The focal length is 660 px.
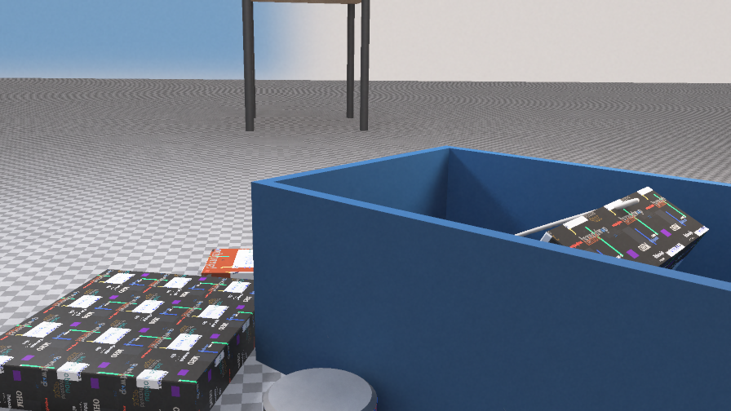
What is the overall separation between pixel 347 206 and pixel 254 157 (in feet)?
3.958

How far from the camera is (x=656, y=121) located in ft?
8.575

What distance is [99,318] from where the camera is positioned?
0.604 metres

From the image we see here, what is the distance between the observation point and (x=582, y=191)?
0.673 metres

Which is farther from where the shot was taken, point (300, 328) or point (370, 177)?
point (370, 177)

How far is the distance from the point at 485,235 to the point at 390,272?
89 millimetres

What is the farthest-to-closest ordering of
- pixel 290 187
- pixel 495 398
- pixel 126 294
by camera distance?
1. pixel 126 294
2. pixel 290 187
3. pixel 495 398

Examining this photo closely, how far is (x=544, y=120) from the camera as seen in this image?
2608mm

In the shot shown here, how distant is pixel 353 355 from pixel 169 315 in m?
0.197

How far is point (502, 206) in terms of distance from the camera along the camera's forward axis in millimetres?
738

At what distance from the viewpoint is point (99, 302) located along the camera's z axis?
2.104 feet

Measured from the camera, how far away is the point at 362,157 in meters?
1.694

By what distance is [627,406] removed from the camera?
378mm

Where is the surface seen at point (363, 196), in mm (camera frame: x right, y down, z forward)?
(-2, -10, 668)

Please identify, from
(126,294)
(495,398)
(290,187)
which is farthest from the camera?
(126,294)

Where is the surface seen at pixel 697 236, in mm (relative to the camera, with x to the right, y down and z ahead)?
(269, 25, 532)

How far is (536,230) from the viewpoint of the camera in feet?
1.917

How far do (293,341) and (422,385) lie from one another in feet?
0.454

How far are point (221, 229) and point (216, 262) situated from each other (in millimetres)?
237

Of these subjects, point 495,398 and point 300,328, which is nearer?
point 495,398

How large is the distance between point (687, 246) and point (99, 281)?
566mm

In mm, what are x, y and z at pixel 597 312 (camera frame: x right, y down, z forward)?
(135, 62, 380)

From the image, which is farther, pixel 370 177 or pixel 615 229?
pixel 370 177
